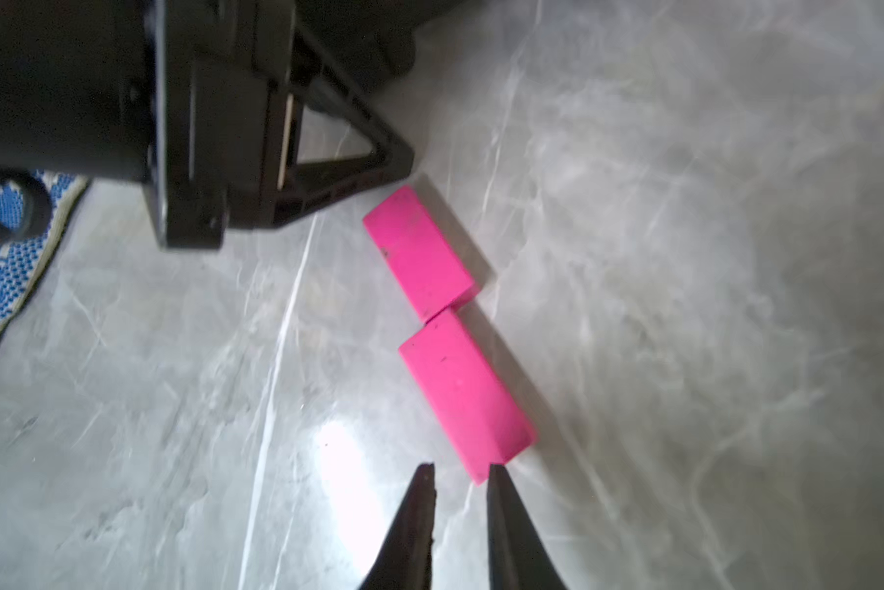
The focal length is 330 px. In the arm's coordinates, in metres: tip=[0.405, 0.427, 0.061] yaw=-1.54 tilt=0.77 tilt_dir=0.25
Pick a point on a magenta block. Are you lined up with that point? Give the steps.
Magenta block: at (487, 427)
Where the gripper would land if it went straight down: (479, 462)
Offset right in the image: about 0.003 m
Offset up in the image: about 0.012 m
Image right, in the arm's axes = (cos(yaw), sin(yaw)) = (cos(-1.54), sin(-1.54)) = (0.031, -1.000)
Image up, in the arm's axes = (-sin(yaw), cos(yaw)) = (1.000, 0.031)
Move = offset right * image right + offset up * image up = 0.003 * (0.031, -1.000) + 0.012 * (1.000, 0.031) = (0.012, -0.003) m
Goal = tip + move = (0.405, 0.427) + (0.012, -0.003) = (0.417, 0.424) m
Distance to move = sqrt(0.012^2 + (-0.003)^2) = 0.012 m
Lined up (within 0.02 m)? 0.012 < 0.02, so yes
